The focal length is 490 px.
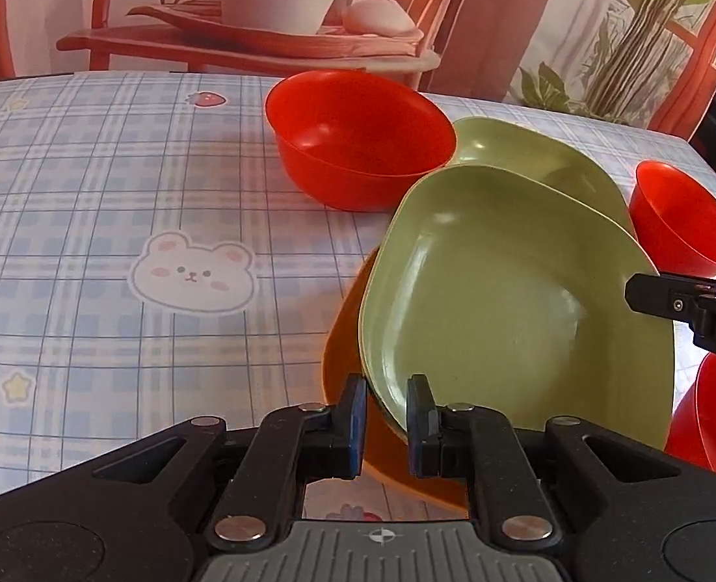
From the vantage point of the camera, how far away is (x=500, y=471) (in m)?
0.074

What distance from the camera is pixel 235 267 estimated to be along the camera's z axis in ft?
0.776

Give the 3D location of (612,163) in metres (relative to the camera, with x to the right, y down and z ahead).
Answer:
(0.234, -0.116, 0.396)

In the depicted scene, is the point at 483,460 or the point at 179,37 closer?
the point at 483,460

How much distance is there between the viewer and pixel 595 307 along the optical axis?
0.685 feet

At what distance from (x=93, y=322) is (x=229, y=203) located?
10.3cm

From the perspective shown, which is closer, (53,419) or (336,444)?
(336,444)

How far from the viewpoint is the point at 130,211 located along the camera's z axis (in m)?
0.244

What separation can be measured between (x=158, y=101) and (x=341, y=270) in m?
0.192

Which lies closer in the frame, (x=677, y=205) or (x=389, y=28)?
(x=677, y=205)

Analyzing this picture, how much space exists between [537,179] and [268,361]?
9.77 inches

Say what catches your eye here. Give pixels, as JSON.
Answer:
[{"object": "orange plate", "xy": [343, 350]}]

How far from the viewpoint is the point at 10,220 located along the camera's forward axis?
0.720 ft

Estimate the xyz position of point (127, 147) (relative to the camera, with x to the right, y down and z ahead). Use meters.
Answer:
(-0.146, -0.088, 0.275)

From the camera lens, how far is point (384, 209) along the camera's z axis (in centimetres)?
27.4

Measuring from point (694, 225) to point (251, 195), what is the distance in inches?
13.28

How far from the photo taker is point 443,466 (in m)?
0.097

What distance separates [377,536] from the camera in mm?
60
